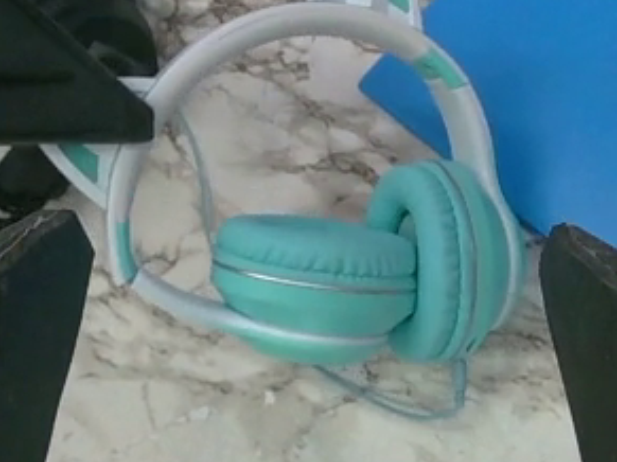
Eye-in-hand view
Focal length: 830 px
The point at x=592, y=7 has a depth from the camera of 41.3 cm.
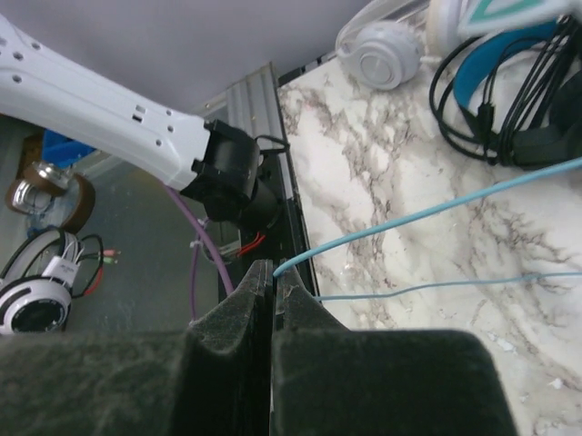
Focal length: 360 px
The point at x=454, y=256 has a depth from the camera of 34.9 cm.
